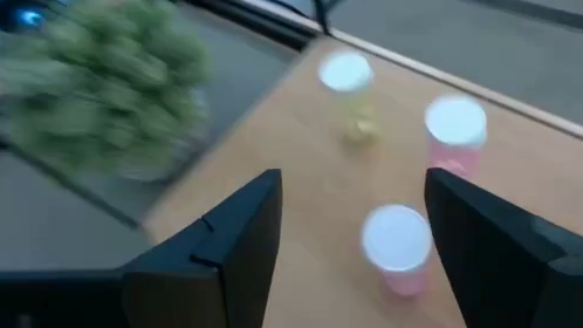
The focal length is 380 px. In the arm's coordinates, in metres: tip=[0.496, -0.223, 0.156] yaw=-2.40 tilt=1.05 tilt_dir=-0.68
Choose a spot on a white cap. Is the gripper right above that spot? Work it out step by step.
White cap: at (397, 239)
Going straight down, the gripper lands at: (382, 251)
Offset right in the image: about 0.006 m
Offset up in the image: about 0.004 m
Image right, in the arm's axes = (cos(yaw), sin(yaw)) = (cos(-2.40), sin(-2.40)) = (-0.737, -0.675)
Image up, in the arm's axes = (-sin(yaw), cos(yaw)) = (0.675, -0.737)
Move = offset right * image right + offset up * image up = 0.006 * (-0.737, -0.675) + 0.004 * (0.675, -0.737) = (-0.002, -0.007) m
New position = tip + move = (0.496, -0.223) + (-0.002, -0.007) = (0.494, -0.230) m
Length of the move = sqrt((-0.002)^2 + (-0.007)^2) = 0.007 m
Lined up (within 0.02 m)? 0.007 < 0.02, so yes
